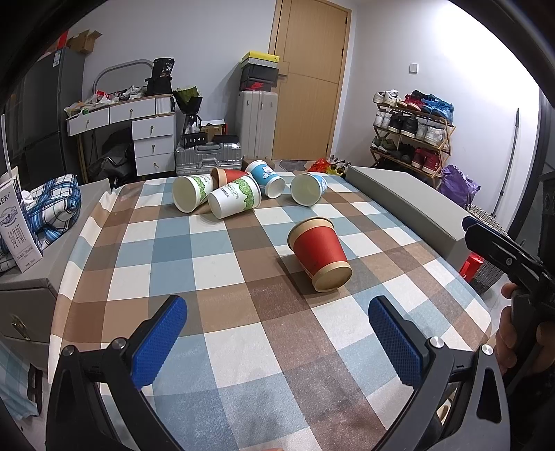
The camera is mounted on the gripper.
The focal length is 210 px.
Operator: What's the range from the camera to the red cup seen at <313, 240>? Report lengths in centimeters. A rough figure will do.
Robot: Around 26 cm.
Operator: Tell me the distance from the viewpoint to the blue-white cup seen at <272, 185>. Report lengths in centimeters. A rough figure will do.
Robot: Around 45 cm.
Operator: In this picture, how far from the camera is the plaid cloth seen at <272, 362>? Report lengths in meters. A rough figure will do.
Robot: Around 0.18 m.
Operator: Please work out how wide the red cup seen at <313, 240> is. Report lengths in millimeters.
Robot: Around 55 mm.
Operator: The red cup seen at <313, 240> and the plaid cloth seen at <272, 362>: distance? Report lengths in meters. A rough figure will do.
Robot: Around 0.15 m.
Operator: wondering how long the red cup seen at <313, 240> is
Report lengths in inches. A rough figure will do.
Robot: Around 4 in.
